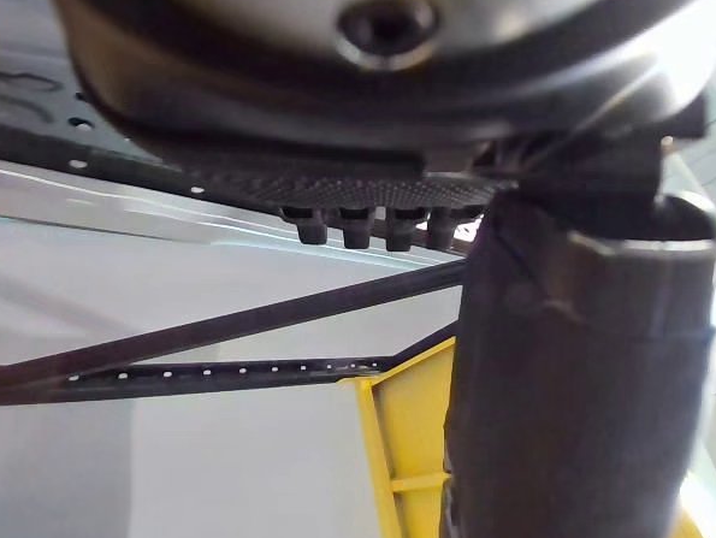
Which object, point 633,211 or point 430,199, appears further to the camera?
point 430,199

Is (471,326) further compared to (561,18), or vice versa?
(471,326)

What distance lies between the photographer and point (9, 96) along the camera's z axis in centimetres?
19.7

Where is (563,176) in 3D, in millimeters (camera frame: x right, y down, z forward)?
(27, -12, 47)

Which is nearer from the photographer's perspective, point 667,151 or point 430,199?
point 667,151

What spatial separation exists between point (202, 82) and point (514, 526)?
0.08 meters

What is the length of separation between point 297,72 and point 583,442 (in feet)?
0.20

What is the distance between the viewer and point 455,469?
0.224ft

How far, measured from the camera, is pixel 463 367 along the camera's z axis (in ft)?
0.21

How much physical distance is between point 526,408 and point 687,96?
0.05m

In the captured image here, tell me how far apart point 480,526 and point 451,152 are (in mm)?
67

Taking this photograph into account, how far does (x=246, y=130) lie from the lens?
0.05 metres

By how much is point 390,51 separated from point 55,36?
0.639ft

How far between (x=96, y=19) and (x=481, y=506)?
93 mm

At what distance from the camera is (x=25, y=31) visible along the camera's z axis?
161 millimetres

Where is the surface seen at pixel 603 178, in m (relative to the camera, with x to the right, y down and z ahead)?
(0.032, -0.012, 0.047)

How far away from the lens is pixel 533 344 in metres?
0.05

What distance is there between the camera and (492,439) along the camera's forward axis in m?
0.06

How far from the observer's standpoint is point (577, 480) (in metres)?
0.05

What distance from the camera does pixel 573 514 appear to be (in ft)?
0.16

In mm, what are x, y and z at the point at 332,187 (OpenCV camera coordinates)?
(-4, -14, 64)
